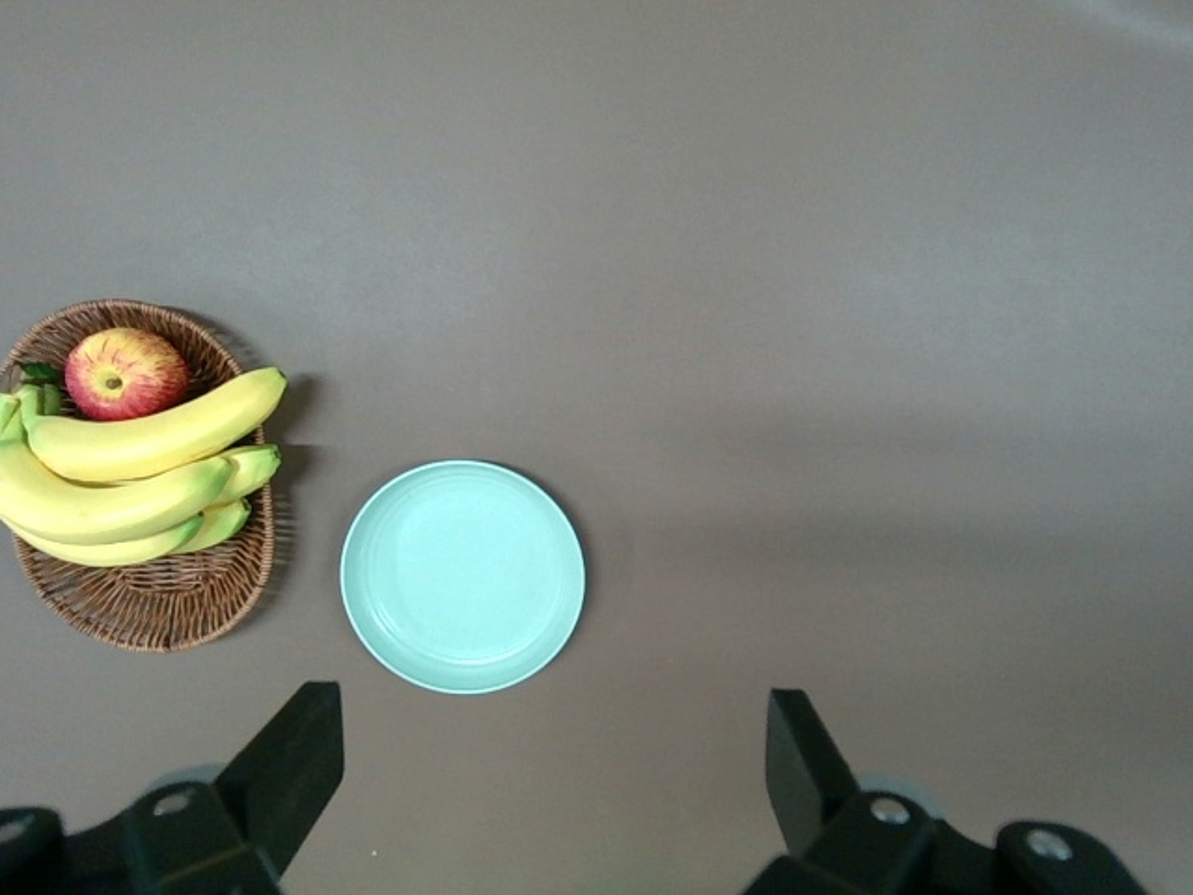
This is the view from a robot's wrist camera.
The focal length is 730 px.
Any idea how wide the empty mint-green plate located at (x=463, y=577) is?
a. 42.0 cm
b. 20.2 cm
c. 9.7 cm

b

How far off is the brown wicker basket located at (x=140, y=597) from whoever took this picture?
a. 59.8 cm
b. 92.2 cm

a

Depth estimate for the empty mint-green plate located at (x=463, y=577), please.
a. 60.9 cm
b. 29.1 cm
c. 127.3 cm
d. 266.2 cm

a

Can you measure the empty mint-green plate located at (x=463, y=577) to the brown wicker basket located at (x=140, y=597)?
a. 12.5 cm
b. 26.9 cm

b

